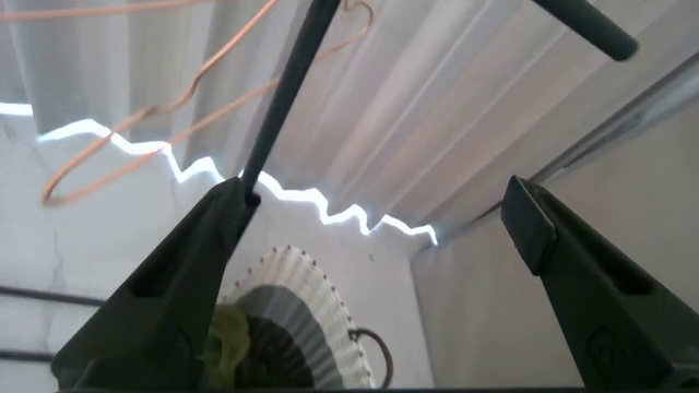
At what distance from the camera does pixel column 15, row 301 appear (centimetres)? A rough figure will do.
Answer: 86
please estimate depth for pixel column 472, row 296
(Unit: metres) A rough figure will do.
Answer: 1.28
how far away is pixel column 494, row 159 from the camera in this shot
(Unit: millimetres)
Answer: 1299
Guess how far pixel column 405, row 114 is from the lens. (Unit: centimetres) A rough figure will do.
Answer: 112
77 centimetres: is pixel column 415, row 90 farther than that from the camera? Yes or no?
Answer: Yes.
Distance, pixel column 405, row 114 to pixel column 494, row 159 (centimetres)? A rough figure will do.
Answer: 42
